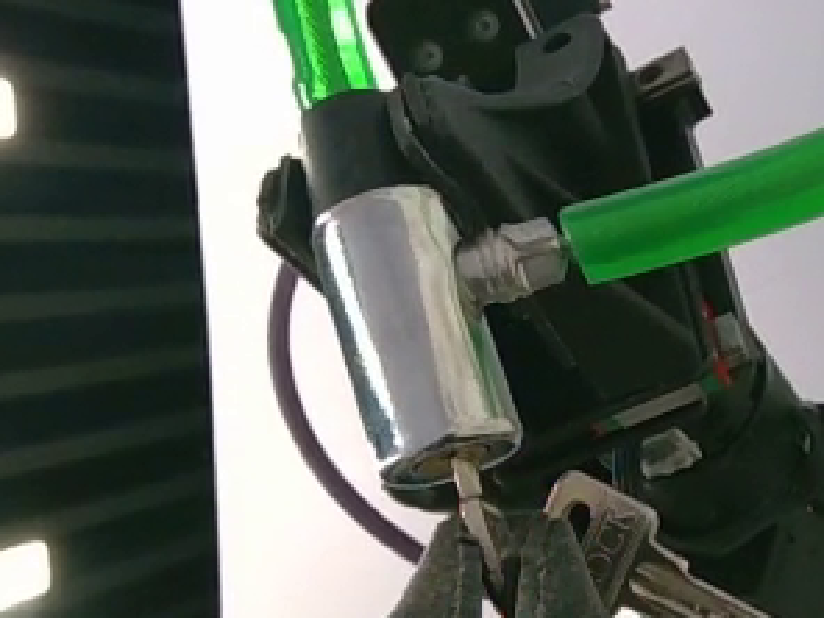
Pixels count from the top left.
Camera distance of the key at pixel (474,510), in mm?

about 142 millimeters

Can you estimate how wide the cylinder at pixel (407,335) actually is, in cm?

about 1.9 centimeters

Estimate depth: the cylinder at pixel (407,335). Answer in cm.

about 14.6 centimeters

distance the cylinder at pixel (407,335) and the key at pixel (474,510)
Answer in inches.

about 1.0 inches

